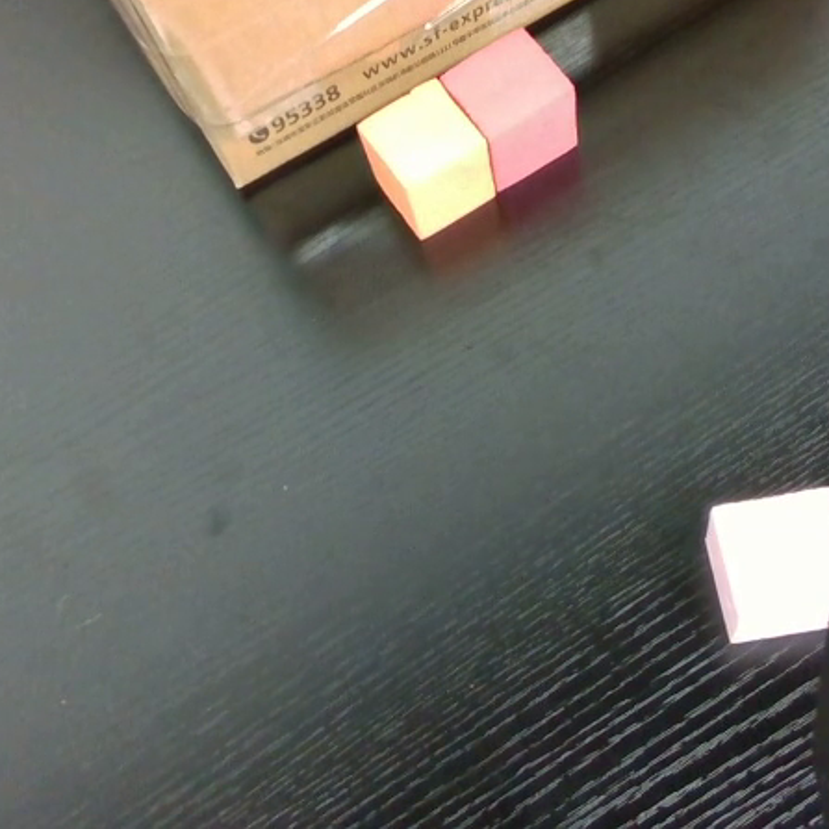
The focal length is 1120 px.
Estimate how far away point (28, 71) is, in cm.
50.4
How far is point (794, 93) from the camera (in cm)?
44.4
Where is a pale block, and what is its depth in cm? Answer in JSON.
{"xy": [779, 564], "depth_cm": 33.6}
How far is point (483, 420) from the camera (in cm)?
40.0
